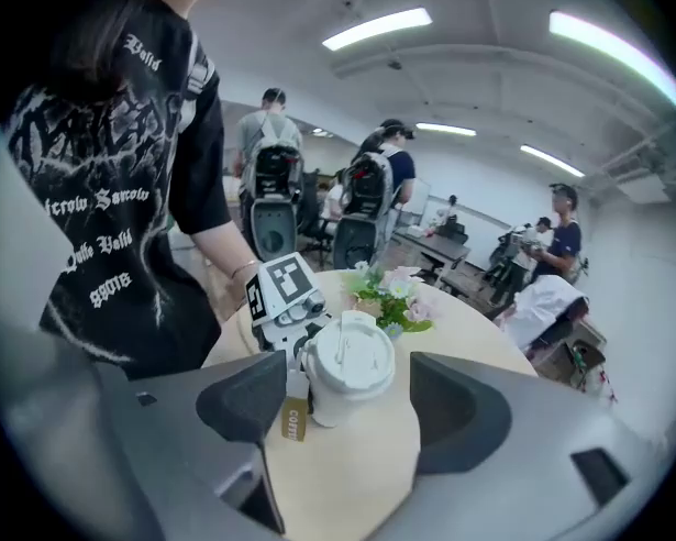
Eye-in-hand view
Find the distance between point (322, 364) and the camera. Give it in centimetres. Return JSON. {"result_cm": 12.6}
Which sits closer to the camera, point (259, 385) or point (275, 338), in this frame? Return JSON. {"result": "point (259, 385)"}
Point (392, 329) is how far from the camera, in centimetres? Return JSON. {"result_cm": 27.6}
